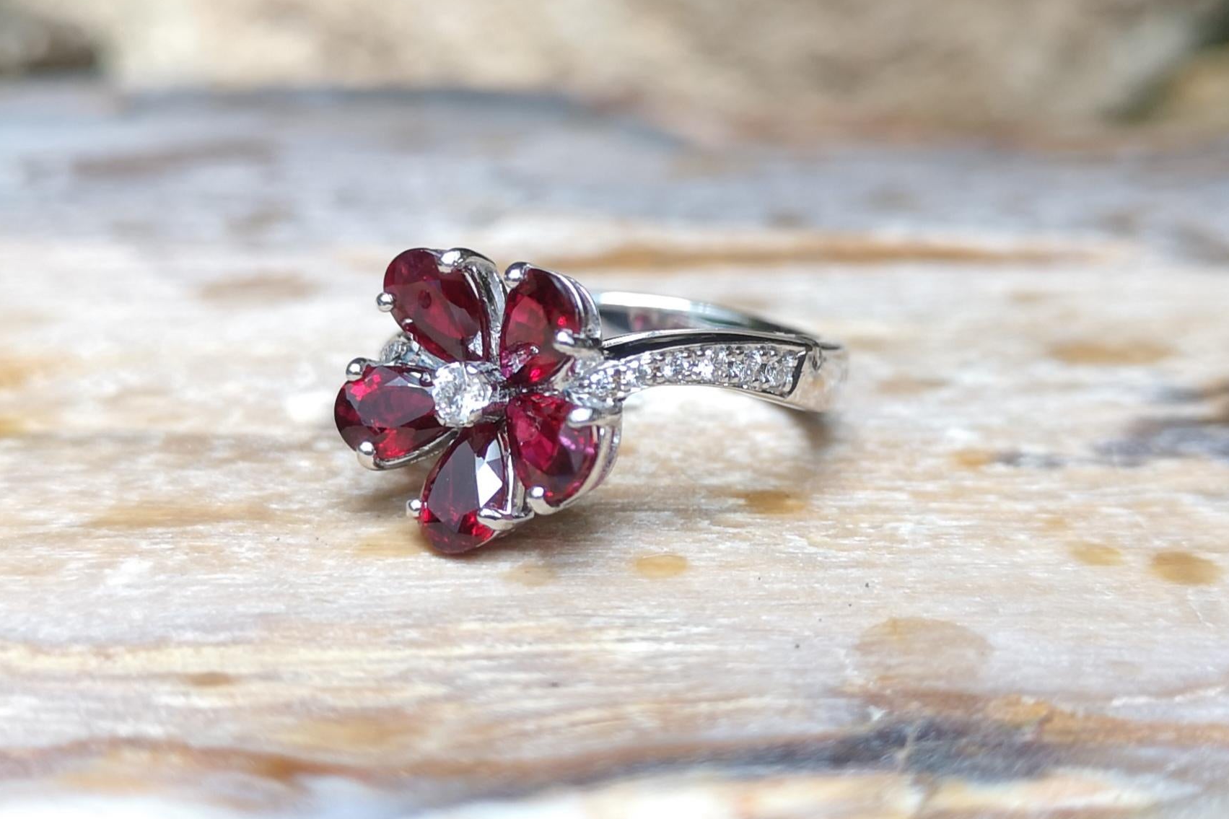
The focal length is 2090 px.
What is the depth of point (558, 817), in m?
0.07
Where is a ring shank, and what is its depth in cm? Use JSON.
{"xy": [710, 353], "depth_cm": 9.3}
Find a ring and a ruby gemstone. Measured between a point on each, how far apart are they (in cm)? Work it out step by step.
Ring: at (541, 385), depth ≈ 8.9 cm
Ruby gemstone: at (467, 491), depth ≈ 8.6 cm
Offset in the image plane ≈ 0.5 cm
Depth offset = 8.9 - 8.6 = 0.3 cm
Straight-line distance = √(offset in the image plane² + depth offset²) = √(0.5² + 0.3²) = 0.6 cm
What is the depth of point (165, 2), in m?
0.23
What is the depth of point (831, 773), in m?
0.07
